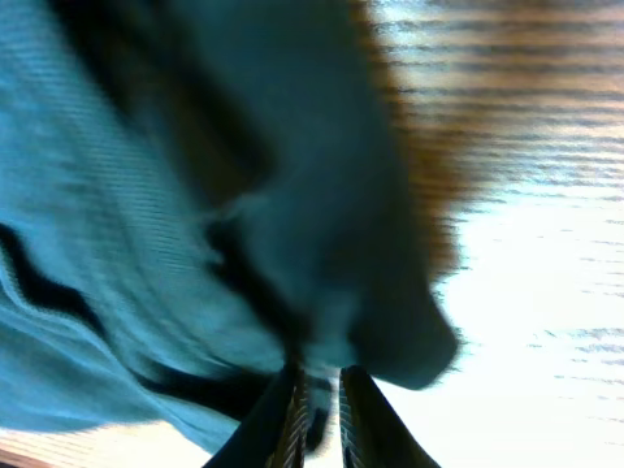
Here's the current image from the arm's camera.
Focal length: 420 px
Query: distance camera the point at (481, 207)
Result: 9.7 centimetres
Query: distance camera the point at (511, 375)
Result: 12.1 centimetres
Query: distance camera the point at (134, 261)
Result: 13.3 centimetres
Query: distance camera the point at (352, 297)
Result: 12.0 centimetres
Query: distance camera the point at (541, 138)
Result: 8.5 centimetres
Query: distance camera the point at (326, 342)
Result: 13.2 centimetres
